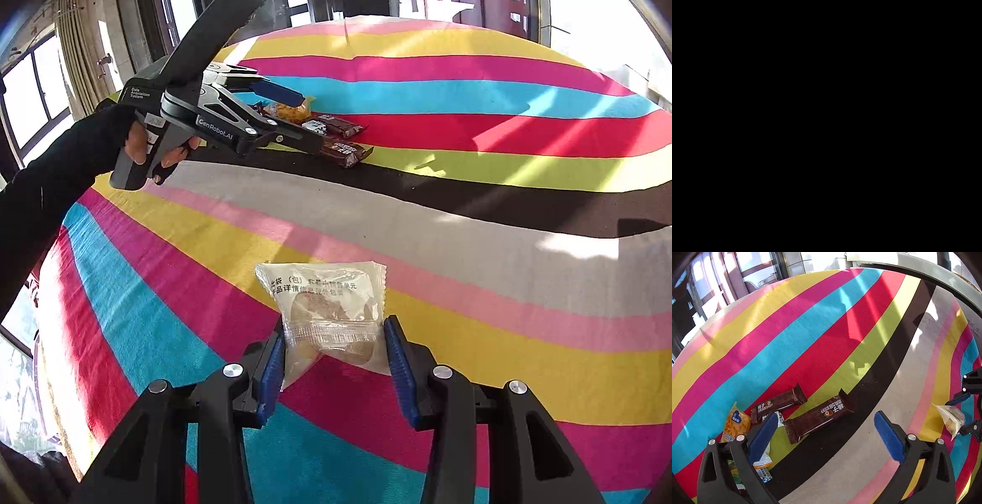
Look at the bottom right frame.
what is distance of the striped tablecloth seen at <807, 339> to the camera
Roughly 217mm.

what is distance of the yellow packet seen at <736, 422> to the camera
Roughly 129mm.

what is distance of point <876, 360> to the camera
Roughly 200mm.

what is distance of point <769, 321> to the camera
Roughly 190mm.

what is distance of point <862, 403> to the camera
Roughly 166mm.

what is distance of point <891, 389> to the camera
Roughly 170mm.

